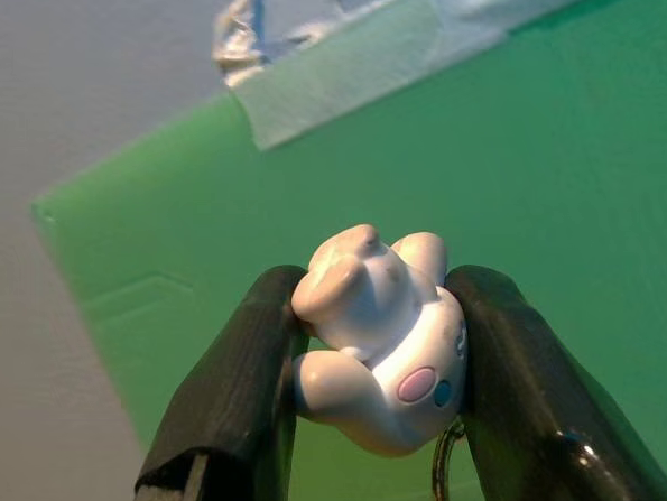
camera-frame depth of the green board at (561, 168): 11.0 centimeters
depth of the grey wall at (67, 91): 14.7 centimeters
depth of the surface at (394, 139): 11.9 centimeters
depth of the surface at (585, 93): 10.5 centimeters
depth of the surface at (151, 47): 13.6 centimeters
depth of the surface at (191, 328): 14.7 centimeters
